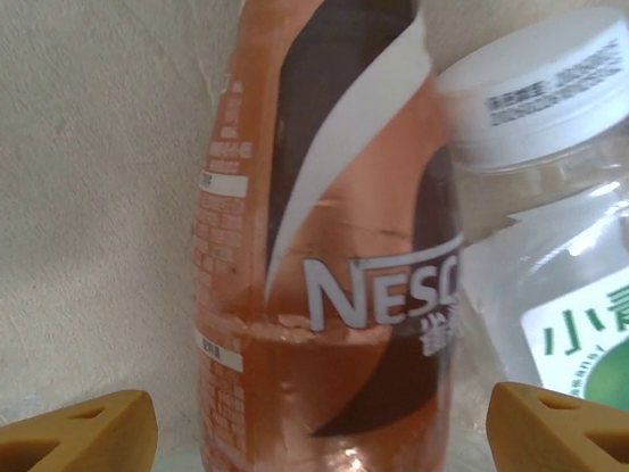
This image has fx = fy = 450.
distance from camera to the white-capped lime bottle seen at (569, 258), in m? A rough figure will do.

The white-capped lime bottle seen at (569, 258) has a depth from the camera of 0.09 m.

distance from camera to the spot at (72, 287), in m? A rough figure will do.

The spot at (72, 287) has a depth from the camera of 0.12 m.

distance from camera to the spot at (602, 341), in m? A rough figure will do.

The spot at (602, 341) has a depth from the camera of 0.10 m.

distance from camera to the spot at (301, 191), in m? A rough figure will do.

The spot at (301, 191) has a depth from the camera of 0.07 m.

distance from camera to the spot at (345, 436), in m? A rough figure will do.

The spot at (345, 436) has a depth from the camera of 0.08 m.

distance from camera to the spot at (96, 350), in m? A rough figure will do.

The spot at (96, 350) has a depth from the camera of 0.13 m.

